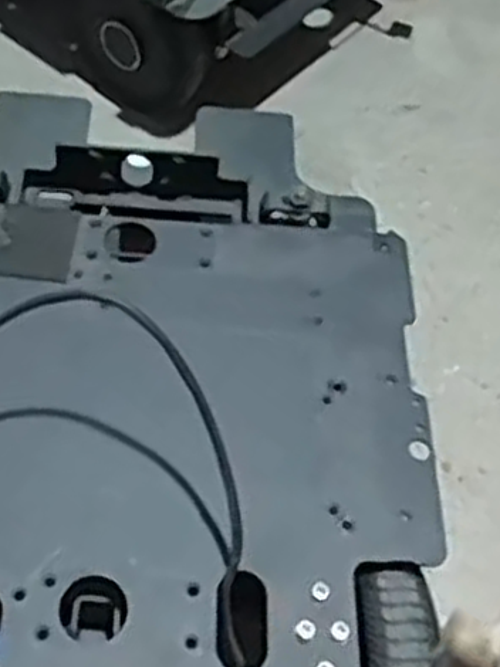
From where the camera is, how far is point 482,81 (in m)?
1.126

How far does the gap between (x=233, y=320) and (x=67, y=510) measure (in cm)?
18.1

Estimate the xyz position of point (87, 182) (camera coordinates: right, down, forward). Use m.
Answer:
(-0.131, -0.121, 0.796)

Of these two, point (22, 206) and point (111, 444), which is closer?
point (111, 444)

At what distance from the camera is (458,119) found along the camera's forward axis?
109.9 centimetres

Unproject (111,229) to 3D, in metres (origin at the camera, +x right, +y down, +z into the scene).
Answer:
(-0.105, -0.079, 0.755)

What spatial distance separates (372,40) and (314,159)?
21.2 centimetres

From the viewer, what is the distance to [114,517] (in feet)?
2.101

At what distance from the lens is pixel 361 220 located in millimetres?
821

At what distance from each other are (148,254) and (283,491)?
0.210 m

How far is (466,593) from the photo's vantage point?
2.622 ft

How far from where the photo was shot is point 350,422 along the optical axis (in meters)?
0.695

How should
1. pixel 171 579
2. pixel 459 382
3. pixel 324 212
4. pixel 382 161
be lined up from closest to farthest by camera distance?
pixel 171 579 → pixel 324 212 → pixel 459 382 → pixel 382 161

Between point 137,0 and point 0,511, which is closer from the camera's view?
point 0,511

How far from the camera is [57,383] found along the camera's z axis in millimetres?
673

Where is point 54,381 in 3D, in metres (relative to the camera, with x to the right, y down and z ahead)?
(-0.130, 0.032, 0.673)

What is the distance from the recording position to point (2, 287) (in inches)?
27.83

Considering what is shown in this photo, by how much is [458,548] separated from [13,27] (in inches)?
28.38

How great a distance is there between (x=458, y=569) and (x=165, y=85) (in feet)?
1.731

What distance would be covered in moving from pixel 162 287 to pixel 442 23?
605 mm

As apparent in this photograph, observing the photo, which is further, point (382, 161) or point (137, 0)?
point (382, 161)

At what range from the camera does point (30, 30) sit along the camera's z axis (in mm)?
1096

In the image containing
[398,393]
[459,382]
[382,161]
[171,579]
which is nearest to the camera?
[171,579]
